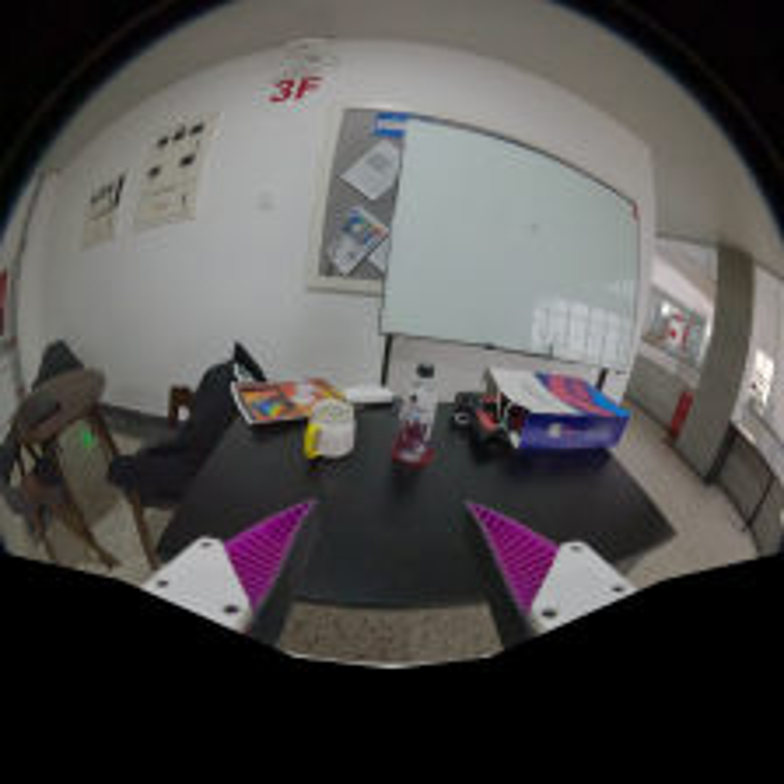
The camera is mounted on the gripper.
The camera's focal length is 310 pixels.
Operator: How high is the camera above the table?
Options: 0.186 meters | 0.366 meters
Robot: 0.366 meters
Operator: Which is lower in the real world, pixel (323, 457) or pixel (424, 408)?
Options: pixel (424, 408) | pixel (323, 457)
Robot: pixel (323, 457)
